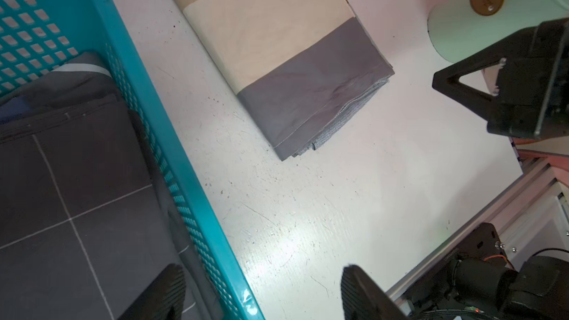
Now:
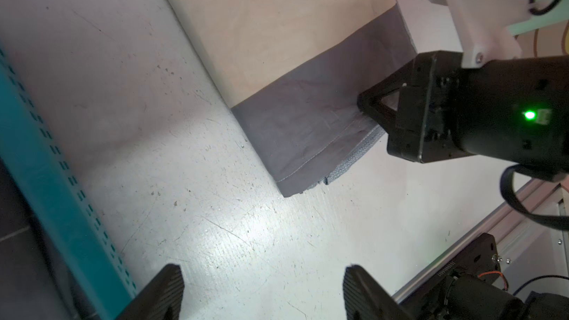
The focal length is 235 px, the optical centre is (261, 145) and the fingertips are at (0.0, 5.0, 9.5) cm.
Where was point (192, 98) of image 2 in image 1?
[223, 110]
